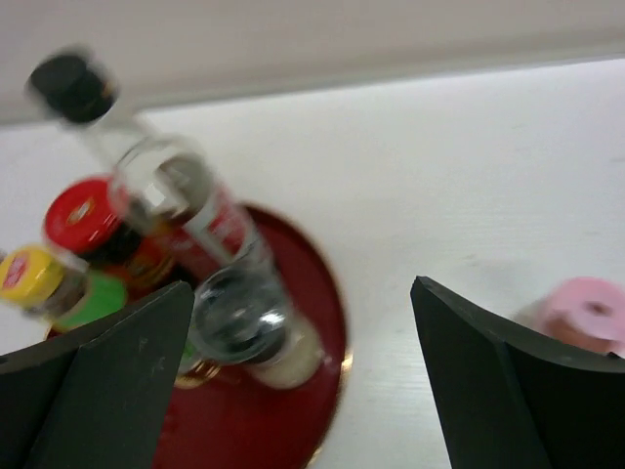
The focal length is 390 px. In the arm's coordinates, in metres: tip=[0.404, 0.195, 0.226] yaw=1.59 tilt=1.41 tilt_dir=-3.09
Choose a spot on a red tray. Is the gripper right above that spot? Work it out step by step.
Red tray: pixel (230, 422)
Going straight down, the gripper lands at: (360, 382)
Offset right in the image ≈ -0.111 m
Offset up in the image ≈ -0.029 m
Image right, in the arm's axes = (cos(yaw), sin(yaw)) = (cos(1.59), sin(1.59)) = (-0.019, 1.000)
Image up, in the arm's axes = (-sin(yaw), cos(yaw)) = (-1.000, -0.019)
Move = offset right * image right + offset up * image up = -0.111 * (-0.019, 1.000) + (-0.029) * (-1.000, -0.019) = (0.031, -0.110) m
New position = tip + move = (0.404, 0.195) + (0.031, -0.110) = (0.435, 0.085) m
Distance to move = sqrt(0.031^2 + (-0.110)^2) = 0.114 m
Lined up (within 0.02 m)? 0.114 >= 0.02, so no
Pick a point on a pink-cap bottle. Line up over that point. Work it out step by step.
Pink-cap bottle: pixel (582, 313)
Going straight down, the gripper lands at: (360, 382)
Offset right in the image ≈ 0.137 m
Offset up in the image ≈ 0.011 m
Image right, in the arm's axes = (cos(yaw), sin(yaw)) = (cos(1.59), sin(1.59)) = (-0.019, 1.000)
Image up, in the arm's axes = (-sin(yaw), cos(yaw)) = (-1.000, -0.019)
Move = offset right * image right + offset up * image up = 0.137 * (-0.019, 1.000) + 0.011 * (-1.000, -0.019) = (-0.014, 0.137) m
New position = tip + move = (0.404, 0.195) + (-0.014, 0.137) = (0.390, 0.332) m
Distance to move = sqrt((-0.014)^2 + 0.137^2) = 0.138 m
Lined up before the move (within 0.02 m)? 0.138 >= 0.02, so no
